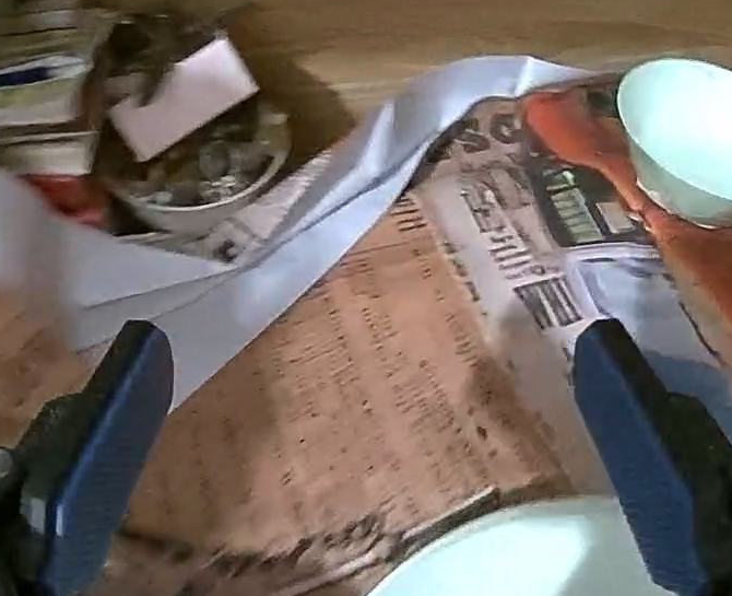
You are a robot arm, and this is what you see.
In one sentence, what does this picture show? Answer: A gripper with two blue jaws is open above a surface covered in printed newspaper, with pale green bowls, an orange utensil-like object and a long whitish strip around it.
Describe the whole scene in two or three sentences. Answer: Newspaper pages, some of them pinkish, are spread over a wooden surface, and a long, shiny whitish strip runs across them. A pale green bowl sits at the upper right beside an orange object with a long handle, and part of another pale green round item shows at the bottom. At the upper left are a container full of small items and a stack of what look like books or papers, while two blue gripper jaws reach in from the sides.
distance the small pale green bowl located at <716, 148> and pixel <313, 536>
(in cm) Format: JSON Answer: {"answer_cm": 37.7}
Which one is closer up, the small pale green bowl located at <716, 148> or pixel <322, 179>? Format: JSON Answer: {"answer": "pixel <322, 179>"}
Give me the direct distance from pixel <178, 420> to pixel <318, 190>. (in cm) Format: JSON Answer: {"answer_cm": 14.8}
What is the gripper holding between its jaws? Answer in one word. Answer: Nothing
